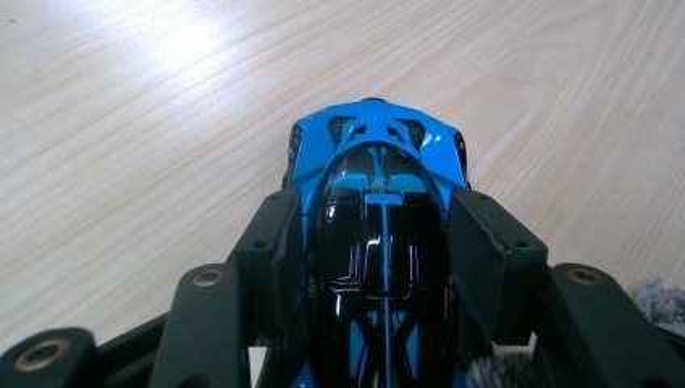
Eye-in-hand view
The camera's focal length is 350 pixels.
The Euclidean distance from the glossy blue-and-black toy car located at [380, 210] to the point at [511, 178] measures 9.2 centimeters.
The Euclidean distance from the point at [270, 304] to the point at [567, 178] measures 14.9 centimeters.
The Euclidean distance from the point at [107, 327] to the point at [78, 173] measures 6.9 centimeters.
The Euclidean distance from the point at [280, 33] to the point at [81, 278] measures 15.4 centimeters.
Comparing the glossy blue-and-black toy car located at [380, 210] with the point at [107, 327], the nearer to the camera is the glossy blue-and-black toy car located at [380, 210].
